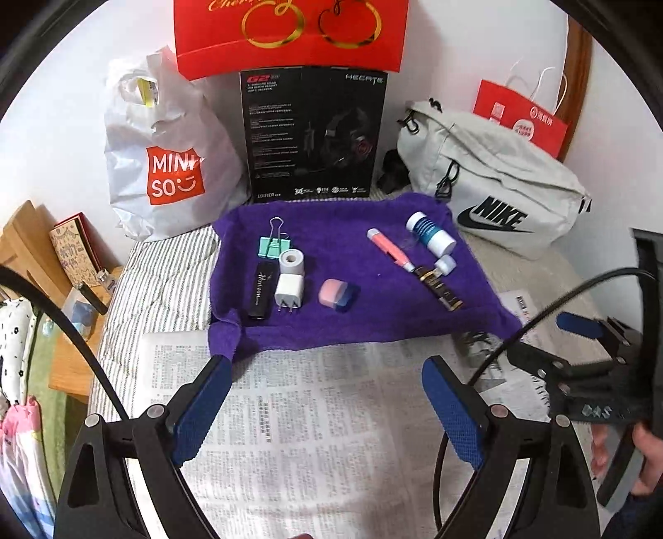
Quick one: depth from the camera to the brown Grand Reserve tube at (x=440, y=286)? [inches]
Approximately 12.0 in.

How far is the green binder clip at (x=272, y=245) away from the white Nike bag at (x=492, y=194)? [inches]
Approximately 13.6 in.

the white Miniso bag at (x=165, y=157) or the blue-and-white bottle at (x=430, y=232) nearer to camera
The white Miniso bag.

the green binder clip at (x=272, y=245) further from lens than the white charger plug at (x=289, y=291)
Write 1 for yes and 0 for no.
1

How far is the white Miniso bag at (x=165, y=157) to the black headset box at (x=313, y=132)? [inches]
Approximately 8.5 in.

